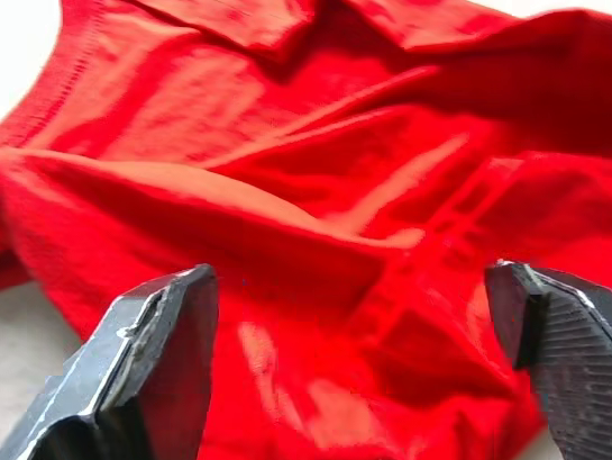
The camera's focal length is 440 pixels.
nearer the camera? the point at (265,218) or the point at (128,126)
point at (265,218)

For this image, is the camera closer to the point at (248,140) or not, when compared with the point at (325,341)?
No.

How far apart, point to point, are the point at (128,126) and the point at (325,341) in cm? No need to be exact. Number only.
14

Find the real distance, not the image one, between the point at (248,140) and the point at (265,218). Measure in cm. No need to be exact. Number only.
6

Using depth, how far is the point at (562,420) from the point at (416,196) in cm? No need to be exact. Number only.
11

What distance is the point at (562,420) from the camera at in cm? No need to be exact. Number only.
7

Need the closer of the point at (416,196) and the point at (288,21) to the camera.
point at (416,196)

